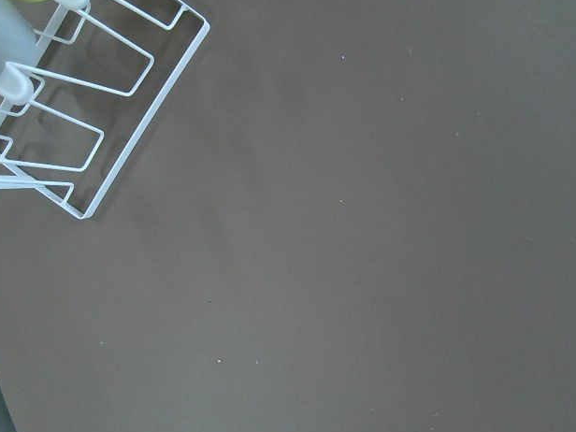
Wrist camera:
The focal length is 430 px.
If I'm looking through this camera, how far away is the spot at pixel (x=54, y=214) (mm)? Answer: 448 mm
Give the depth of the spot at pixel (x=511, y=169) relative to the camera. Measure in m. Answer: 0.398 m
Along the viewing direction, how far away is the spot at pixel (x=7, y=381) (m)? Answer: 0.471 m
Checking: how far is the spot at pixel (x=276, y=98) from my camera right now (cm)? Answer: 41.4 cm
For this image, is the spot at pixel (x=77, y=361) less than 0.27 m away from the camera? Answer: no
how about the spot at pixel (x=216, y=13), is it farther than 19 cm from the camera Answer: yes
